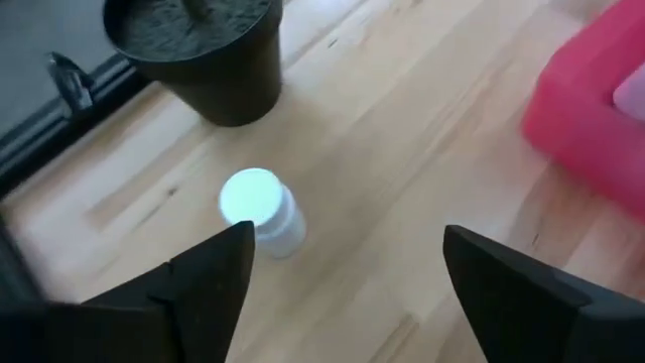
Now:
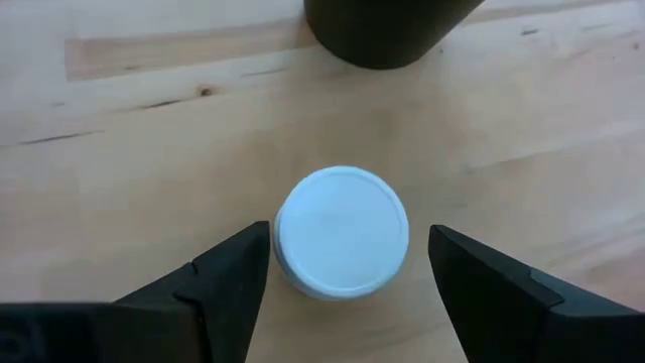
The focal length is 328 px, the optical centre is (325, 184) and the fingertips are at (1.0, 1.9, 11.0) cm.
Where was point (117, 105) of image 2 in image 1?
[129, 229]
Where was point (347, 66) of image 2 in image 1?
[241, 127]
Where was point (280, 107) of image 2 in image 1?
[217, 174]
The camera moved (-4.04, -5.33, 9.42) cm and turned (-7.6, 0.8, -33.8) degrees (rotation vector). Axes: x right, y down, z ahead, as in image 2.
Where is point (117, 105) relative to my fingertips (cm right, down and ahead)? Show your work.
In image 1: (129, 229)
Lens distortion: small
Without the rotation = (129, 229) rotated by (7.6, -0.8, 33.8) degrees = (141, 68)
Parallax in y = 68 − 105 = -37 px
Pixels from centre = 68 − 184 = -116 px
Depth = (focal length × move down − pixels from centre × move ahead) / parallax = (328 × (-5.33) − (-116) × 9.42) / (-37) = (-1748.24 − (-1092.72)) / (-37) = -655.52 / (-37) = 17.7 cm
Right of the camera ≈ -11.3 cm
Down from the camera ≈ -4.4 cm
From the fingertips = (right, down, depth) − fingertips = (-11.3, -4.4, 17.7) − (1.0, 1.9, 11.0) = (-12.3, -6.3, 6.7) cm
Would the fingertips close on that exact spot? no
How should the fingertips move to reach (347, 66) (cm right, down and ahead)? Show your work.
In image 1: (241, 127)
Lens distortion: small
Without the rotation = (241, 127) rotated by (7.6, -0.8, 33.8) degrees = (294, 42)
Parallax in x = 294 − 347 = -53 px
Pixels from centre = 294 − 325 = -31 px
Depth = (focal length × move right − pixels from centre × move ahead) / parallax = (328 × (-4.04) − (-31) × 9.42) / (-53) = (-1325.12 − (-292.02)) / (-53) = -1033.1 / (-53) = 19.5 cm
Right of the camera = (x − centre x) × depth / focal length = (347 − 325) × 19.5 / 328 = 1.3 cm
Down from the camera = (y − centre y) × depth / focal length = (66 − 184) × 19.5 / 328 = -7.0 cm
From the fingertips = (right, down, depth) − fingertips = (1.3, -7.0, 19.5) − (1.0, 1.9, 11.0) = (0.3, -8.9, 8.5) cm
Would the fingertips close on that exact spot? no
